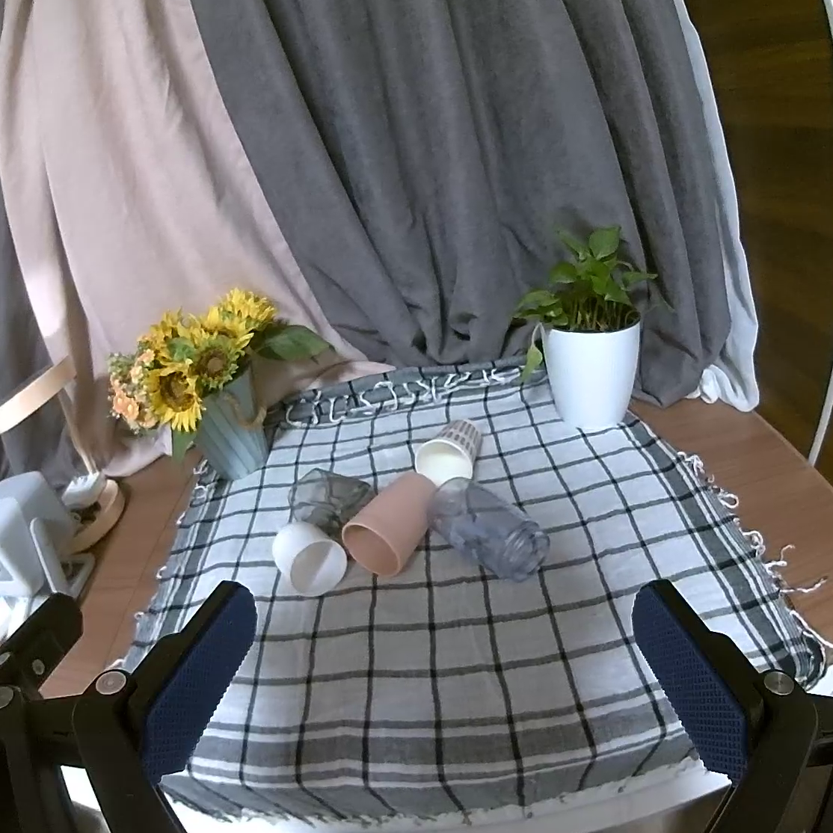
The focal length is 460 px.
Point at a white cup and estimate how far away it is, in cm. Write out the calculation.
Position in the image: (308, 557)
Edge pixels: (279, 530), (335, 586)
Size in the image = √((335 − 279)² + (586 − 530)²) = 79 px
Actual size ≈ 8.4 cm
Distance = focal length × actual size ÷ size in the image = 460 × 8.4 ÷ 79 = 48.9 cm
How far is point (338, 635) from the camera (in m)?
0.42
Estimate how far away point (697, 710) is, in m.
0.07
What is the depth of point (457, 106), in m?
0.48
